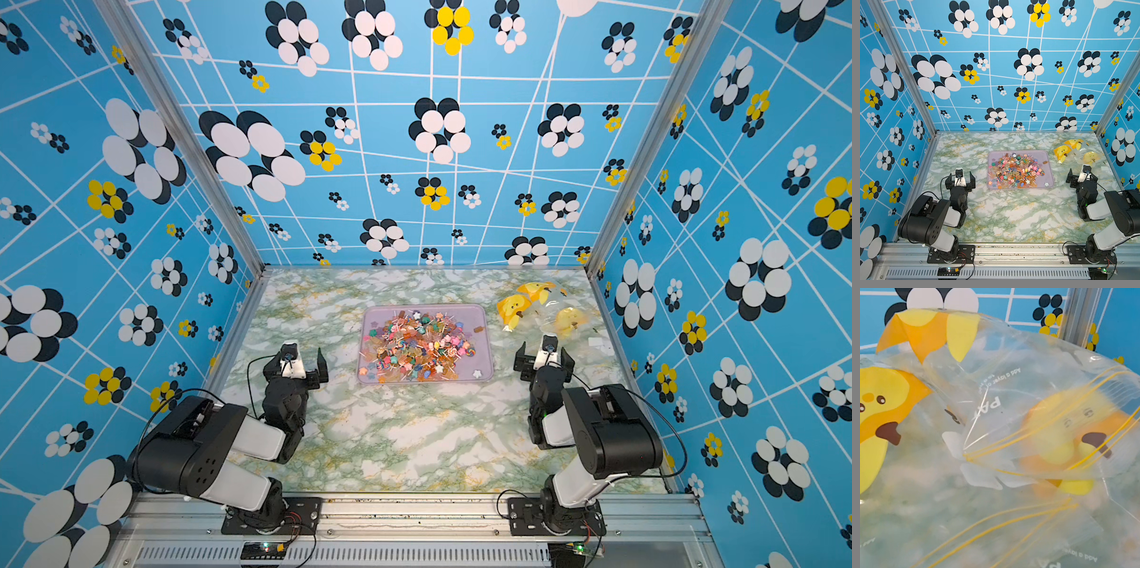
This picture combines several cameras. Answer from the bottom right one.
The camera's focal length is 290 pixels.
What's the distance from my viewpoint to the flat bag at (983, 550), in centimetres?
20.7
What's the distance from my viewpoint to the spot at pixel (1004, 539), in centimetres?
21.6
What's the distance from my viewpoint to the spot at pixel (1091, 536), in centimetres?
23.3
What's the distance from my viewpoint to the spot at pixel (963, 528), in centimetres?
21.7
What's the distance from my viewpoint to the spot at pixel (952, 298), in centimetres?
45.1
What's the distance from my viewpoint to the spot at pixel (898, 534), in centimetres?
20.3
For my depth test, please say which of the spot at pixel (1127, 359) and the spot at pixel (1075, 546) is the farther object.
spot at pixel (1127, 359)
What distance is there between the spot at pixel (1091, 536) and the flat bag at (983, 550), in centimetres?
8.3
